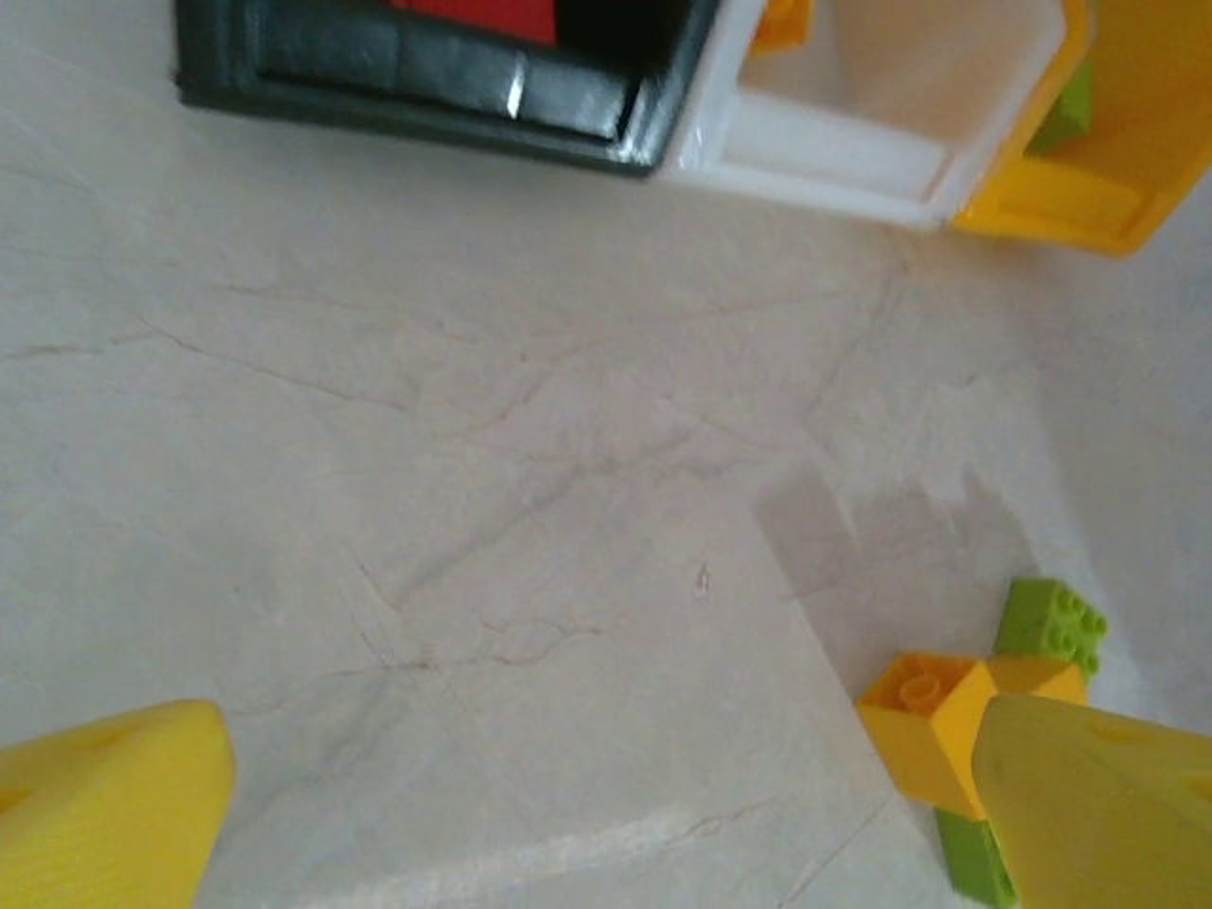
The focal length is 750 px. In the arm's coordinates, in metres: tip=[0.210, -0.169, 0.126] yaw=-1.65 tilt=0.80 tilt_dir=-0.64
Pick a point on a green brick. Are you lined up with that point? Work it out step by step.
Green brick: pixel (1050, 620)
Where the gripper would land if lowered straight down: (390, 672)
Error right in the picture: about 0.241 m
Error up in the picture: about 0.009 m
Picture right, in the arm's axes = (cos(yaw), sin(yaw)) = (cos(-1.65), sin(-1.65)) = (-0.079, -0.997)
Picture up, in the arm's axes = (-sin(yaw), cos(yaw)) = (0.997, -0.079)
Move = error right * picture right + error up * picture up = 0.241 * (-0.079, -0.997) + 0.009 * (0.997, -0.079) = (-0.010, -0.241) m
Target = tip + move = (0.210, -0.169) + (-0.010, -0.241) = (0.200, -0.410) m
Length of the move = sqrt((-0.010)^2 + (-0.241)^2) = 0.241 m
Lined up (within 0.02 m)? 0.241 >= 0.02, so no
